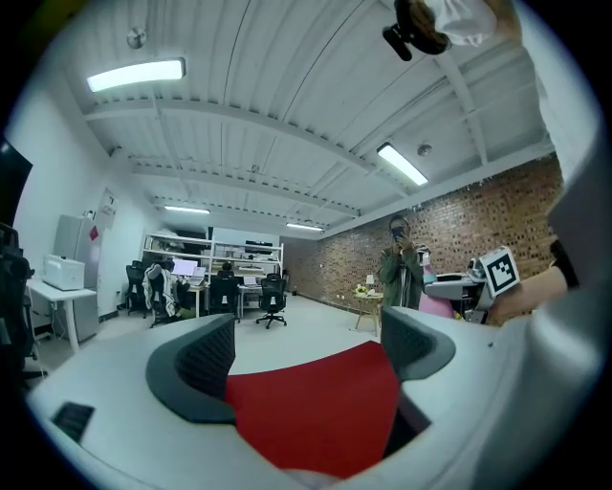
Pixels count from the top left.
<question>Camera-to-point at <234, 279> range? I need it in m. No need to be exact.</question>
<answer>~2.4 metres.</answer>
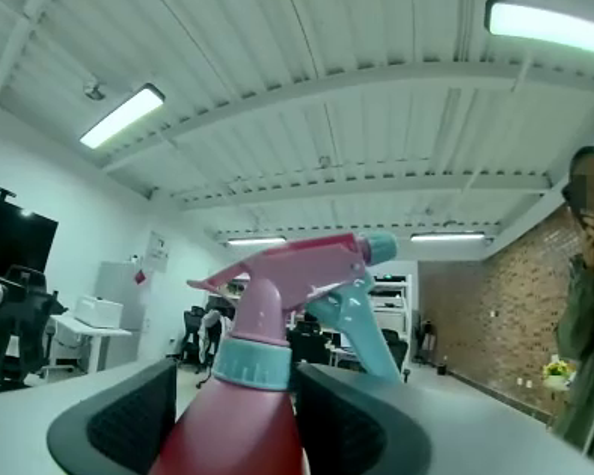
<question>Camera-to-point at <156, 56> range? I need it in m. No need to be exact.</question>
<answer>~1.2 metres.</answer>
